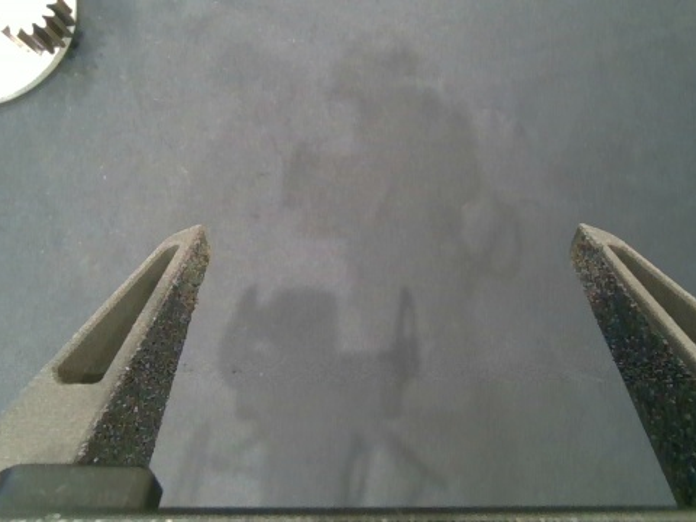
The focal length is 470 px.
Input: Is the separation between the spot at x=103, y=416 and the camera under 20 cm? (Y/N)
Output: Y
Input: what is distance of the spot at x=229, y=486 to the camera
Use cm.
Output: 29.9 cm
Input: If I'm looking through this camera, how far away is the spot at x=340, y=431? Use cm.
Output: 30.9 cm
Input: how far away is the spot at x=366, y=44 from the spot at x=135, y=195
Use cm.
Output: 18.8 cm
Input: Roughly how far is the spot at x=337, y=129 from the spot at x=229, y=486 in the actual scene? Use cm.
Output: 24.5 cm
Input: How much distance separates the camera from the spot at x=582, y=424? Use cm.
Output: 32.5 cm
